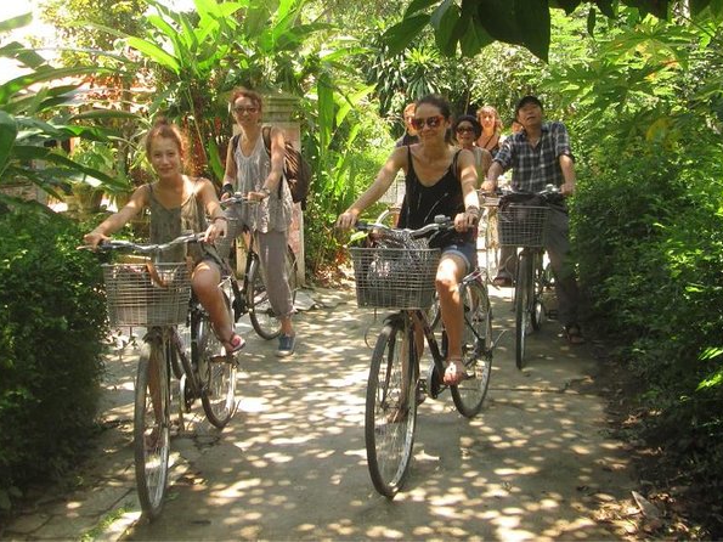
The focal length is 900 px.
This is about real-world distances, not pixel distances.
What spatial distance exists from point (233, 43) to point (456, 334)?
208 inches

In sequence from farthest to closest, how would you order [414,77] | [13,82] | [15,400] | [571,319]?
[414,77]
[571,319]
[13,82]
[15,400]

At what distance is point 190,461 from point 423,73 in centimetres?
2145

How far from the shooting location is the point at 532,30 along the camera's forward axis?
2.14 meters

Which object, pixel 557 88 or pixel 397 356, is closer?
pixel 397 356

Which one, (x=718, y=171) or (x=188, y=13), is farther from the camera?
(x=188, y=13)

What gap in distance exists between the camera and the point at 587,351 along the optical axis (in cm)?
760

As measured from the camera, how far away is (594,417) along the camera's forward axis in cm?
593

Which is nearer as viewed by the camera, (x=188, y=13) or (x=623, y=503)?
(x=623, y=503)

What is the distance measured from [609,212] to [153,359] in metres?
4.13

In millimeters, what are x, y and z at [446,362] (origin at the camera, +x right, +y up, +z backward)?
(500, -539, -5307)

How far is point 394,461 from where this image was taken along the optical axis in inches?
187

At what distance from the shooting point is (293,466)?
5.13m

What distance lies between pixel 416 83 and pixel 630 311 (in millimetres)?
19849

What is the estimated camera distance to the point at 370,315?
30.6 feet

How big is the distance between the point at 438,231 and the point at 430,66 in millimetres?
21152

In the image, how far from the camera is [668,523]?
13.9 feet

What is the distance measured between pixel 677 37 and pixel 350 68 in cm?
489

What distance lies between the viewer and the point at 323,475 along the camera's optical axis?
495cm

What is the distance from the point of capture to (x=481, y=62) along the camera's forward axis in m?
21.4

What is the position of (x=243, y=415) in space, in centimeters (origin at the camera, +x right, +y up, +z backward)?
(-79, -97, -608)

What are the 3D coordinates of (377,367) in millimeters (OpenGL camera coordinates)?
(78, -479, -4484)

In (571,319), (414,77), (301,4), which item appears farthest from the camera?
(414,77)
